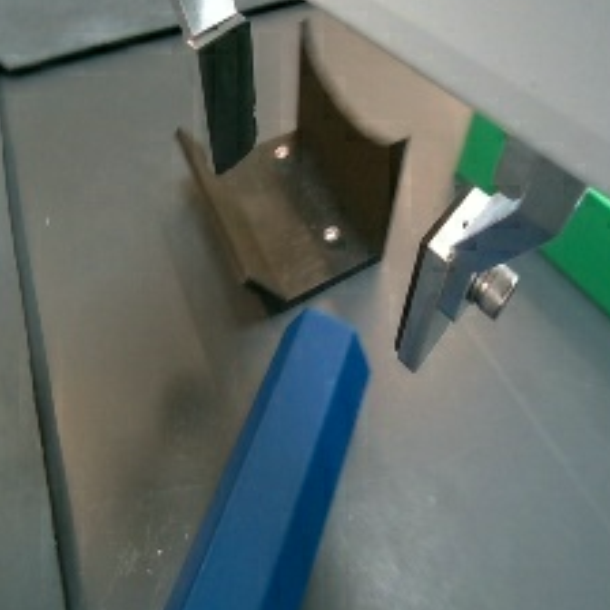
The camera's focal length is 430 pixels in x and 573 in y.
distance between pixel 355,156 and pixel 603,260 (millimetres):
168
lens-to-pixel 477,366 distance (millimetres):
263
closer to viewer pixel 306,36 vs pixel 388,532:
pixel 388,532
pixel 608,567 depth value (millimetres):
210
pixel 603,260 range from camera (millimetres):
278
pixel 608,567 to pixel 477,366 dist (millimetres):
97
